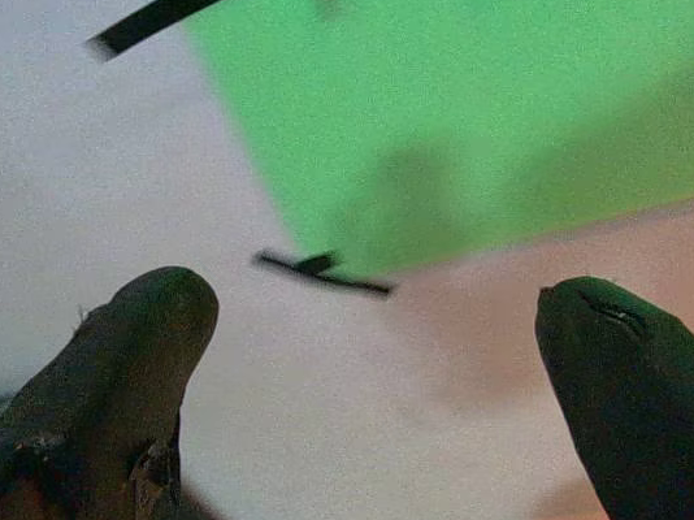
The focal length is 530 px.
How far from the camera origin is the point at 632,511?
0.239 ft

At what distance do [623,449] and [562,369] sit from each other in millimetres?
20

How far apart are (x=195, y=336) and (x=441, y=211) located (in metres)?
0.331

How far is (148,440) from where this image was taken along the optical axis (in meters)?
0.072

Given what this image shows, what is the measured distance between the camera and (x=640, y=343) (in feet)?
0.238

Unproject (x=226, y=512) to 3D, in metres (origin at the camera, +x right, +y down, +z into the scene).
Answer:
(-0.171, 0.359, 0.742)

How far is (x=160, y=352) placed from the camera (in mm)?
77

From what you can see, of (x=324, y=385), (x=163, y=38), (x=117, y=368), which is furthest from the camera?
(x=324, y=385)

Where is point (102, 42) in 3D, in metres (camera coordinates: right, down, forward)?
(-0.153, -0.136, 0.324)

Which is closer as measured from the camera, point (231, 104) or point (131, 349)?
point (131, 349)

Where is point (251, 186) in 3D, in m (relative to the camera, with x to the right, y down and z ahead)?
(-0.071, -0.054, 0.390)

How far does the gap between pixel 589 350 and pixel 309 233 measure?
13.43 inches

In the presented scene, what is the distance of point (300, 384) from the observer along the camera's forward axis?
0.533 metres

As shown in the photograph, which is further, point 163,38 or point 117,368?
point 163,38

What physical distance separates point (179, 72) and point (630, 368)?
1.083 ft

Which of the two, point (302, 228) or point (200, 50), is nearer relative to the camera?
point (200, 50)

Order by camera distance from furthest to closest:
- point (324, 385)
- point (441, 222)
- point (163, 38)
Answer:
point (324, 385) → point (441, 222) → point (163, 38)

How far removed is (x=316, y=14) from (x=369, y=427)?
1.410 feet

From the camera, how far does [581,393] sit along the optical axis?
86mm

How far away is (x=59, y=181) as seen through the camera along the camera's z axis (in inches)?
15.12

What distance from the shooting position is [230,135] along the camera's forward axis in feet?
1.196

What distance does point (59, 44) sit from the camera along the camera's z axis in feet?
1.064

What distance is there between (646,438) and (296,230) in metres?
0.356
